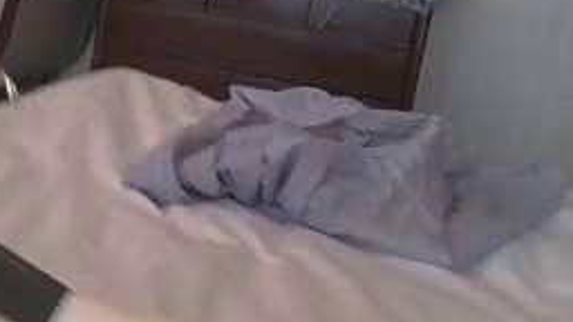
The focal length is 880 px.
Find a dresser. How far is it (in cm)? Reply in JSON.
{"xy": [193, 16], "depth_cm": 306.2}
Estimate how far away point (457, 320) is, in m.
0.785
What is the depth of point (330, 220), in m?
0.975
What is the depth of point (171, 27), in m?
3.093
